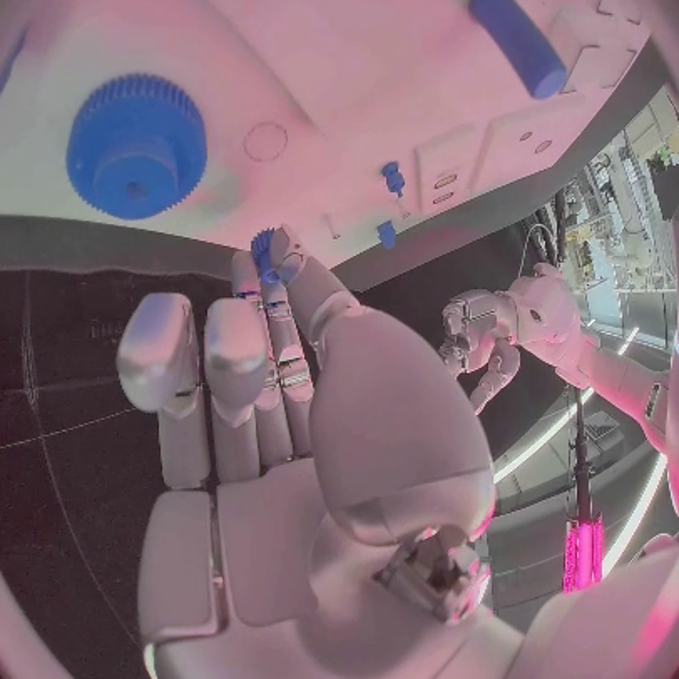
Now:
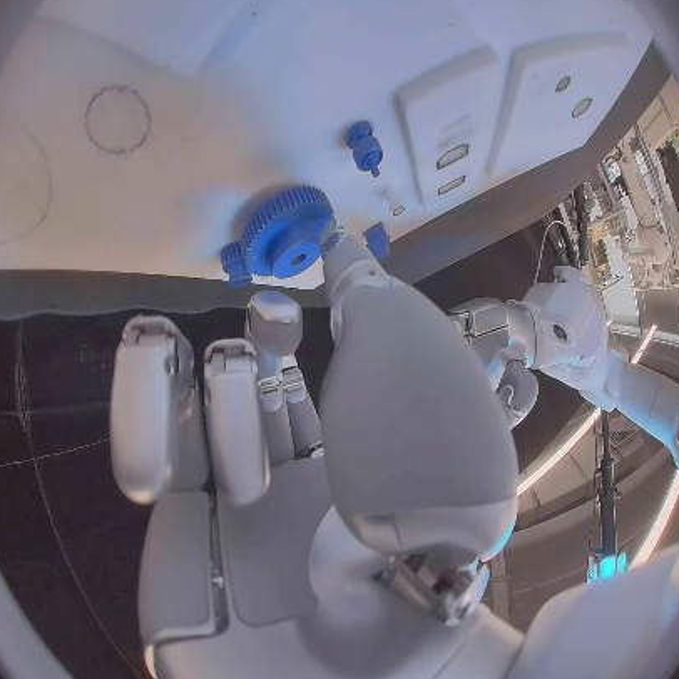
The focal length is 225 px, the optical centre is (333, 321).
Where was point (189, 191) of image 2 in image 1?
[282, 192]
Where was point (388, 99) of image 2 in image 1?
[410, 151]
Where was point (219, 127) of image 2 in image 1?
[317, 160]
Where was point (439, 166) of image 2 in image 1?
[436, 187]
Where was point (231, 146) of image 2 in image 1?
[318, 170]
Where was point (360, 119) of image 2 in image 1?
[392, 161]
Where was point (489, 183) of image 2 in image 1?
[470, 195]
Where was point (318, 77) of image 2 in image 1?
[376, 140]
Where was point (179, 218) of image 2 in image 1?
[267, 208]
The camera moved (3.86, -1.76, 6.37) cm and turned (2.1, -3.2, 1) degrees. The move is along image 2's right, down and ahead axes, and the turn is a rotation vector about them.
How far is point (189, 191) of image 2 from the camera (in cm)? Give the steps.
Match in image 1: (282, 192)
Lens distortion: too large to triangulate
Estimated depth ≈ 8.6 cm
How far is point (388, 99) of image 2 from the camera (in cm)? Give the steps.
Match in image 1: (410, 151)
Lens distortion: too large to triangulate
Estimated depth ≈ 8.1 cm
